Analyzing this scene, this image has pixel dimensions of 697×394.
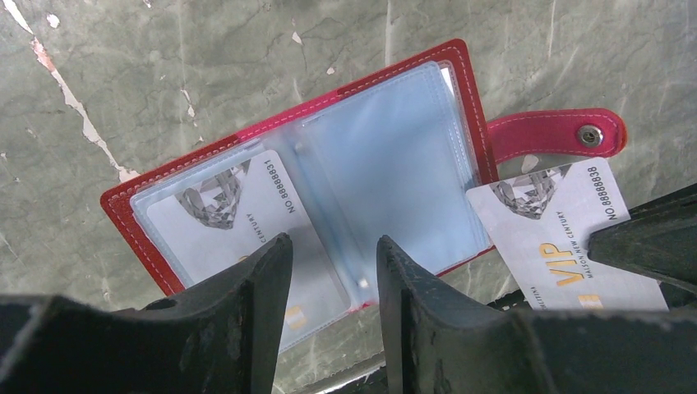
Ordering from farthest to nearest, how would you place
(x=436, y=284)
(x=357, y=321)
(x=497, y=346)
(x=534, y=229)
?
(x=357, y=321) → (x=534, y=229) → (x=436, y=284) → (x=497, y=346)

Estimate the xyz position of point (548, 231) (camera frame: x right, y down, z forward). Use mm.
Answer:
(85, 13, 149)

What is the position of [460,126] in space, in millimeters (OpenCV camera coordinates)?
(48, -31, 150)

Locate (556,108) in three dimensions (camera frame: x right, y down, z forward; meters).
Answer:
(0.100, -0.044, 0.169)

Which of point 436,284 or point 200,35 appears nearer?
point 436,284

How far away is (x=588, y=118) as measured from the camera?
0.137 meters

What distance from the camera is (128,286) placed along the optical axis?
0.154 metres

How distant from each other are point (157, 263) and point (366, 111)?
10.7 centimetres

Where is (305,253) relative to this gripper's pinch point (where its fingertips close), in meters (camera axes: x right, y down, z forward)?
(-0.012, 0.006, 0.004)

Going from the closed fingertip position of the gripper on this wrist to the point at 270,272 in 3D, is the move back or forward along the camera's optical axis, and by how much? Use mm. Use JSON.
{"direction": "back", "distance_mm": 45}

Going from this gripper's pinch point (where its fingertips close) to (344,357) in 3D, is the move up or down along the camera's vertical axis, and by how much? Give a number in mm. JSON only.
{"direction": "down", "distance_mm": 68}

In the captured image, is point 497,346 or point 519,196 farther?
point 519,196

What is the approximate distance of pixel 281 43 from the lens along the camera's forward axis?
135 mm

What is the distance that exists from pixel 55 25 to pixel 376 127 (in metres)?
0.117

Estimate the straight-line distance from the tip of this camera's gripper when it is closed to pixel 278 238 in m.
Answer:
0.025

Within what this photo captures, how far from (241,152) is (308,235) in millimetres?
44

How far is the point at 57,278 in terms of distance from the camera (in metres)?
0.146

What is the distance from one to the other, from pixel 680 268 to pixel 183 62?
193 millimetres

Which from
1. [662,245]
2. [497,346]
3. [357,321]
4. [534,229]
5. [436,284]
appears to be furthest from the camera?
[357,321]

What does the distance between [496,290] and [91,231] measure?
20.0cm

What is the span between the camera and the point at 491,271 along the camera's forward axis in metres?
0.194

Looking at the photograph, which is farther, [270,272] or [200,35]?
[200,35]

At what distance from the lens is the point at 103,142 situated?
5.25 inches

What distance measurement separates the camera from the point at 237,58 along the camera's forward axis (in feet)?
0.439

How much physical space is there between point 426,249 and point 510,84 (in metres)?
0.085

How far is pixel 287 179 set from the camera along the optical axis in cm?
14.2

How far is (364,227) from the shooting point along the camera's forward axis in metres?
0.156
